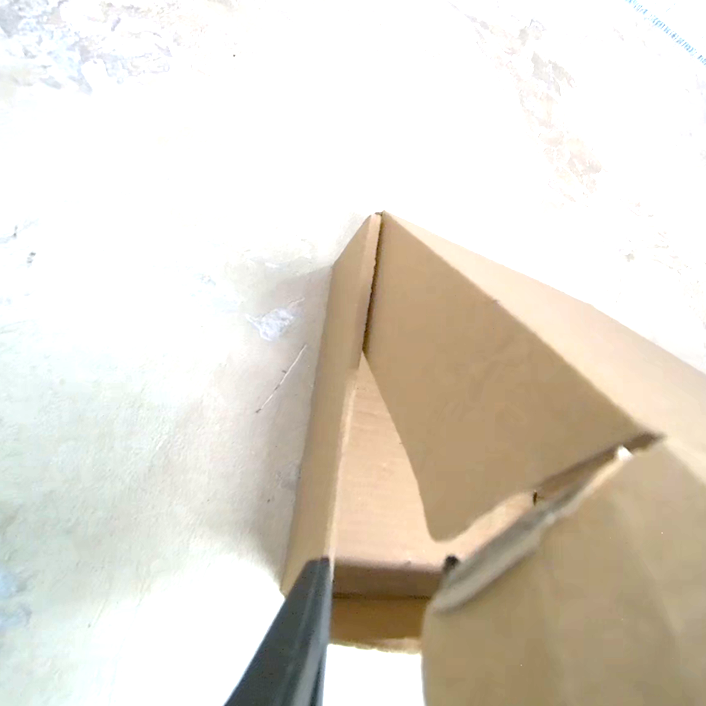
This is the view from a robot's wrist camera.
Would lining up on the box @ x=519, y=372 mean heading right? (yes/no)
Yes.
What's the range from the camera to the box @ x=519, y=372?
About 9.4cm.
